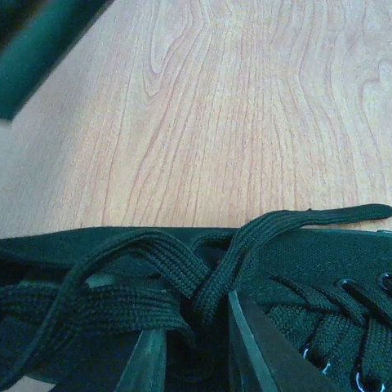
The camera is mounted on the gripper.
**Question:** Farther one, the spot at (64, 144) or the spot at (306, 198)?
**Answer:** spot at (64, 144)

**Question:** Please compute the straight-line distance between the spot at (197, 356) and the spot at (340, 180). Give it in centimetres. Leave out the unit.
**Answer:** 14.1

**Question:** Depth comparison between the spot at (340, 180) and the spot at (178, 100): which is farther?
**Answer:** spot at (178, 100)

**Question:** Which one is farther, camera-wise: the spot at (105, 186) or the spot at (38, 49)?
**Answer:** spot at (105, 186)

